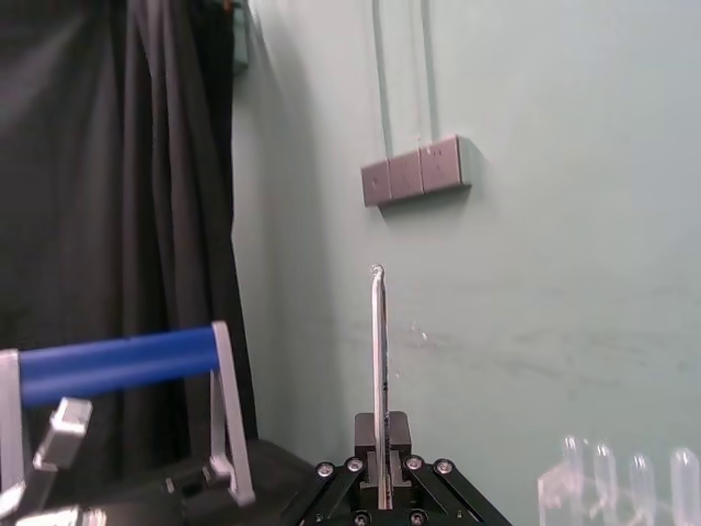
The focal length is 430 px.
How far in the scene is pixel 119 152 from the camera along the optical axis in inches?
46.82

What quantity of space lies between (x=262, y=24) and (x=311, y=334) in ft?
3.134

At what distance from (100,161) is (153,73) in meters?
0.286

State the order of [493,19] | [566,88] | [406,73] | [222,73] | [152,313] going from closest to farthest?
[566,88] → [493,19] → [406,73] → [152,313] → [222,73]

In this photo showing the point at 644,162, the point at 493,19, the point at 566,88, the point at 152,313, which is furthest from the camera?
the point at 152,313

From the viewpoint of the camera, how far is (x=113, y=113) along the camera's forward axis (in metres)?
1.185

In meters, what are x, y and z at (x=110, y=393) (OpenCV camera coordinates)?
(-0.637, 0.323, 1.114)

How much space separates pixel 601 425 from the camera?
647 mm

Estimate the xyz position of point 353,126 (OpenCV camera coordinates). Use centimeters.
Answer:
(-0.4, -34.2, 102.7)

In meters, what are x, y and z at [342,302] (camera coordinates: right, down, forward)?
(-0.033, 0.085, 1.119)

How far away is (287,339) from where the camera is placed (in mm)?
1356

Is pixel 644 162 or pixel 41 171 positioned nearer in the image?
pixel 644 162

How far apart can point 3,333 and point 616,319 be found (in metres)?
1.393

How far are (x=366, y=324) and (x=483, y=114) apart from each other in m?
0.543

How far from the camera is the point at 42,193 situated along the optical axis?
3.765ft

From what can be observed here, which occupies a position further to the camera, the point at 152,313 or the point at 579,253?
the point at 152,313

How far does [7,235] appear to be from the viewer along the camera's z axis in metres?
1.121

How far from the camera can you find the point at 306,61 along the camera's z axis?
1.152m

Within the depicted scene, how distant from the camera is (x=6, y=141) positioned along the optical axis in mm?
1125

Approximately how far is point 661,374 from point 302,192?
3.022 feet

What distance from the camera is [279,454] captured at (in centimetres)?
83.8

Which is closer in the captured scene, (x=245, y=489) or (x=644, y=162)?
(x=644, y=162)

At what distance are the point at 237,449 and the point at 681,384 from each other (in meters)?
0.644
